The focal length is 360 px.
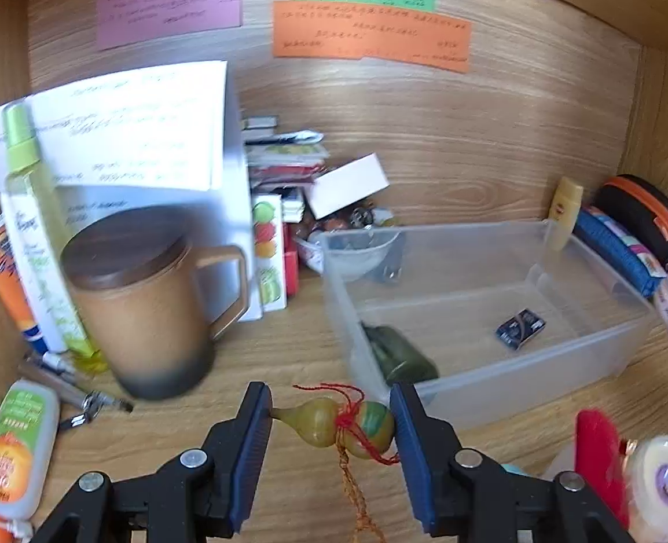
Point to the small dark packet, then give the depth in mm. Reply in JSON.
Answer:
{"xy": [521, 328], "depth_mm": 289}

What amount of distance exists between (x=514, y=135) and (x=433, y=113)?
12.0 cm

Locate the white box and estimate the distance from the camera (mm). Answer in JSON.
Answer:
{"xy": [348, 185], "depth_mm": 313}

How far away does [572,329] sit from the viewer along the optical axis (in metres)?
0.304

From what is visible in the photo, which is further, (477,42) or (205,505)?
(477,42)

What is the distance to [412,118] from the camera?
0.361 meters

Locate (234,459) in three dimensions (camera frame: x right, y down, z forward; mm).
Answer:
(-24, 46, 76)

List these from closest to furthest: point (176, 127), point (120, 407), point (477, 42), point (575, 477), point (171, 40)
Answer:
point (575, 477), point (176, 127), point (120, 407), point (171, 40), point (477, 42)

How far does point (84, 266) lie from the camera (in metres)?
0.170

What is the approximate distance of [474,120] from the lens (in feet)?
1.221

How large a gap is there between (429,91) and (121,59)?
323 mm

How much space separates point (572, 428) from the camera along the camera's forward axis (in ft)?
0.694

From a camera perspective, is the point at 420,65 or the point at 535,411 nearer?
the point at 535,411

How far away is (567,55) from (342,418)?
504 mm

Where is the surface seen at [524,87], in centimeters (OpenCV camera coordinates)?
(23.3, -23.3, 35.3)

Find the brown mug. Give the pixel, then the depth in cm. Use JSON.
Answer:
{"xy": [148, 304], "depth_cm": 18.5}

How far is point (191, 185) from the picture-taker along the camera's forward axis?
7.11 inches

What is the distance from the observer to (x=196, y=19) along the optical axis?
260mm

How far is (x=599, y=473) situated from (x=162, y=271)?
239mm

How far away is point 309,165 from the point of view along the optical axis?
0.845 ft

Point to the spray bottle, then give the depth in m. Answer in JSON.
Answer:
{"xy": [38, 234], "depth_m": 0.175}
